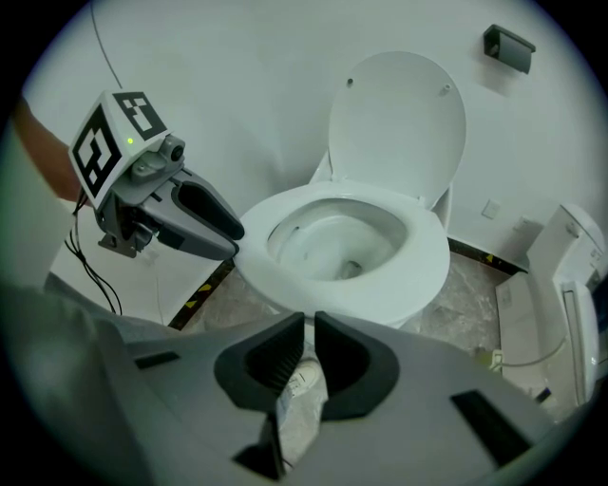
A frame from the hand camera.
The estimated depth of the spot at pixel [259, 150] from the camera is 74.0 centimeters.
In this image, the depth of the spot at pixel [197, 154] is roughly 47.9 centimeters.
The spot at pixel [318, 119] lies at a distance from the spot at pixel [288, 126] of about 20.3 centimeters.
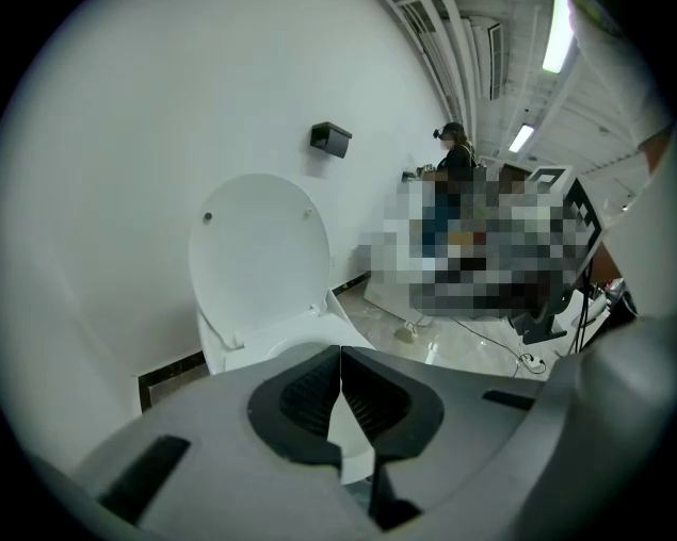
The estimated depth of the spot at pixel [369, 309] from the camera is 125.5 centimeters.
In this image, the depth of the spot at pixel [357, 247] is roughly 129.2 centimeters.
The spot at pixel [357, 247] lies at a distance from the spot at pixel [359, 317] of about 55.4 centimeters.
